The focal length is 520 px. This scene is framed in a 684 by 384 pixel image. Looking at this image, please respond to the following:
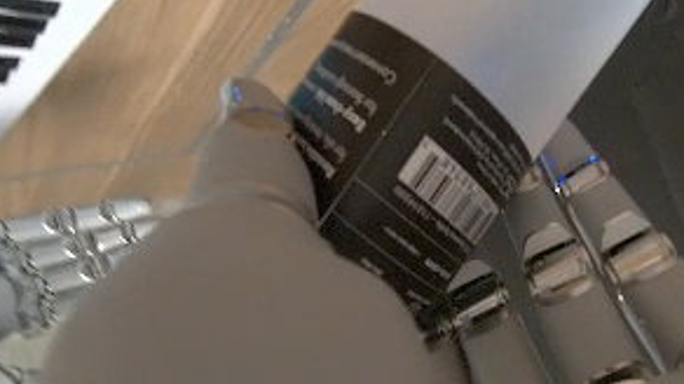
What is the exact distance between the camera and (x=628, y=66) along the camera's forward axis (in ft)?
1.768

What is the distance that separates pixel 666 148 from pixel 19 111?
0.597 meters

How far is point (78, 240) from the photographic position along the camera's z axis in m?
0.445

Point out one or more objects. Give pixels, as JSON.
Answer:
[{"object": "bottle", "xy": [495, 5]}]

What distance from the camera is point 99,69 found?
1.803ft

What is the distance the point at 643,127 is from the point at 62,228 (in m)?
0.548

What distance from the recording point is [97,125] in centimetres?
65.9

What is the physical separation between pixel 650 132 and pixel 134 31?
0.503 metres

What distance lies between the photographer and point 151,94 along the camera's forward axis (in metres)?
0.625

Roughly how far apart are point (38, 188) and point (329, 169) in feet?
2.531

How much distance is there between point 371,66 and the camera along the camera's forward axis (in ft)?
0.347

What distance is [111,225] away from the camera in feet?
1.473

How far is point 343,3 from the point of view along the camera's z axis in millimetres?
563

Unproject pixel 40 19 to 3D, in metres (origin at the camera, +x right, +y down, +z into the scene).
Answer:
(-0.181, -0.094, 0.400)

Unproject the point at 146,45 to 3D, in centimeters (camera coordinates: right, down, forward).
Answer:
(-16.2, -11.3, 53.4)
